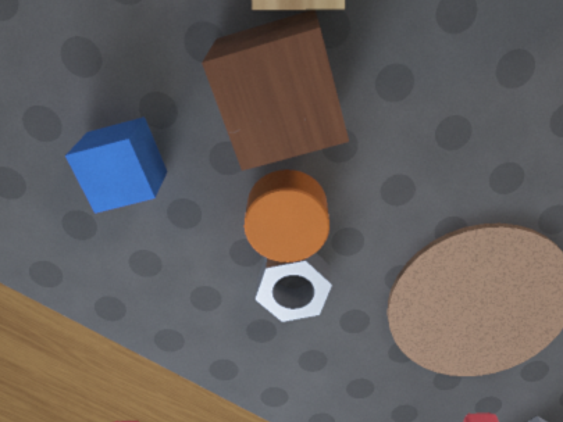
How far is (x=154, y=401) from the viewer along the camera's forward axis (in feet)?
5.389

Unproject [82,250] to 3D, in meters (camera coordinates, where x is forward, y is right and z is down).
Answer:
(0.268, -0.096, 0.020)

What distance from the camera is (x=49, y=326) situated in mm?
1510

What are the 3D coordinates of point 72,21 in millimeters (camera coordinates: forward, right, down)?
(219, -80, -73)

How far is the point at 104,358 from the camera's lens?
1563 mm

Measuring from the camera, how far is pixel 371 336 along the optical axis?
0.956 ft

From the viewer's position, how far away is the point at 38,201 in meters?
0.256

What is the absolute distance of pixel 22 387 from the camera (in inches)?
63.78

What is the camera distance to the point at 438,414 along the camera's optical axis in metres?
0.319

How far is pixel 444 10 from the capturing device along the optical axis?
0.701 feet
